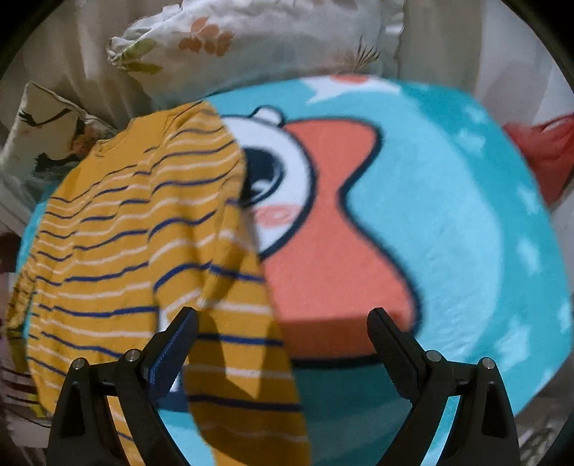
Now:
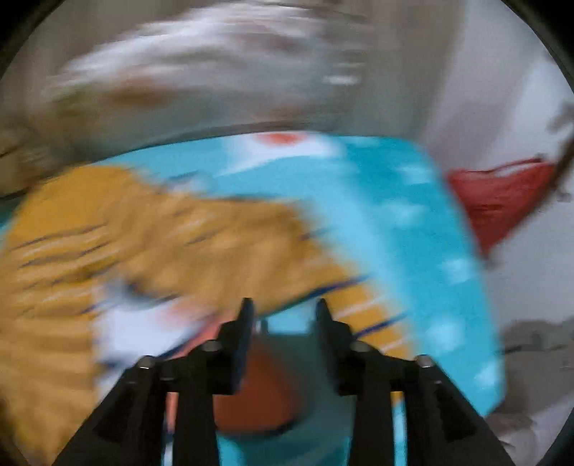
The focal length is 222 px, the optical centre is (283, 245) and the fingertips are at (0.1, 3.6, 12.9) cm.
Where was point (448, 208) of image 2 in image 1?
[512, 150]
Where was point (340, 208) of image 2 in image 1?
[418, 132]
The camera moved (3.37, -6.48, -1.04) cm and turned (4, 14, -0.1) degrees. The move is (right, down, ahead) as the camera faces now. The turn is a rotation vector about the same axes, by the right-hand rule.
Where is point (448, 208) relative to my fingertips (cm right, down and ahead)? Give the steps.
Match in image 1: (512, 150)
Lens distortion: too large to triangulate
Estimated depth ≈ 23.9 cm
Right of the camera ≈ 22.6 cm
Down from the camera ≈ -5.1 cm
Offset = (right, down, depth) - fingertips = (22.6, -5.1, 23.9) - (0.1, 3.6, 12.9) = (22.5, -8.7, 11.0) cm
Between the fingers? no
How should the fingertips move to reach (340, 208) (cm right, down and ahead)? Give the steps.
Match in image 1: (418, 132)
Lens distortion: too large to triangulate
Estimated depth ≈ 22.0 cm
Right of the camera ≈ 5.8 cm
Down from the camera ≈ -3.9 cm
Offset = (right, down, depth) - fingertips = (5.8, -3.9, 22.0) - (0.1, 3.6, 12.9) = (5.7, -7.5, 9.1) cm
Between the fingers? no
